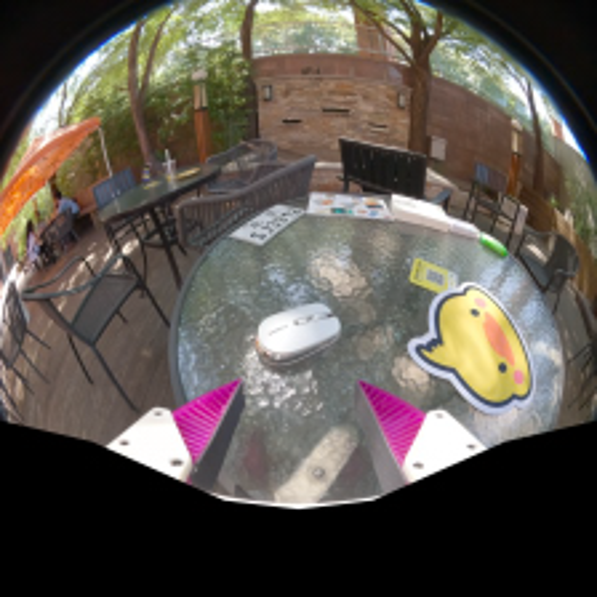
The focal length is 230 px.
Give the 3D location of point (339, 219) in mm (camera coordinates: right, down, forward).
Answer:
(92, -176, 501)

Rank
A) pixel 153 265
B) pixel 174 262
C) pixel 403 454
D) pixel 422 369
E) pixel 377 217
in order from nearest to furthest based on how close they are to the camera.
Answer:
pixel 403 454 → pixel 422 369 → pixel 377 217 → pixel 174 262 → pixel 153 265

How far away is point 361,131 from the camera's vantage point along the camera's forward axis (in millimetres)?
3095

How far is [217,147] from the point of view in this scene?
2.948m

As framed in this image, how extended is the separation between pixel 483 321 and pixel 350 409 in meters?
0.257

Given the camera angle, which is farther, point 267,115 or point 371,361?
point 267,115

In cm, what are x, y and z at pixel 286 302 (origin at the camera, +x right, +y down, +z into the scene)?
(-1.7, 0.7, 31.9)

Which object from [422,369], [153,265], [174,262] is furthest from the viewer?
[153,265]

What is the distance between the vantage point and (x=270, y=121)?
3101 mm

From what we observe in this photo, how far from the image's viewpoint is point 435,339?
0.261 metres

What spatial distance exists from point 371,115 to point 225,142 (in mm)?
2447

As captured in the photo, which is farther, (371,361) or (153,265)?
(153,265)

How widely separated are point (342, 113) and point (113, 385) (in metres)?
4.431

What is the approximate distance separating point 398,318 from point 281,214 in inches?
14.13

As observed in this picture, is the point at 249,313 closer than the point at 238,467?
No

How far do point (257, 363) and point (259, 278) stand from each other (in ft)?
0.490

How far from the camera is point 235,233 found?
46.3 cm

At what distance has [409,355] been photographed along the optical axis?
250 mm

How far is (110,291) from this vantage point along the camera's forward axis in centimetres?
85.7

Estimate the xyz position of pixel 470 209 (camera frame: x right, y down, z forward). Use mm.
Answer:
(2461, -1269, 2467)

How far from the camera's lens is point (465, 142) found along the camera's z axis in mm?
2771

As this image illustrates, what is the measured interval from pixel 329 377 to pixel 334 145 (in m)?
4.145

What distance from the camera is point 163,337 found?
1191 millimetres
